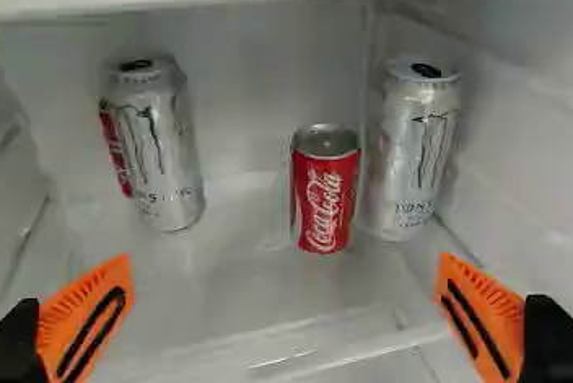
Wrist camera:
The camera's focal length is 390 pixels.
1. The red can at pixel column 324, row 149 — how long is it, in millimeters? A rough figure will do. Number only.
112
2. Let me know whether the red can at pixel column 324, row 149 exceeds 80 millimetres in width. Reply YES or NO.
NO
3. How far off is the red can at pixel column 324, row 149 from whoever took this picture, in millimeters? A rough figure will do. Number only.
301
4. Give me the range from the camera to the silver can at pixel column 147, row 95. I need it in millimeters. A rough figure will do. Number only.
294
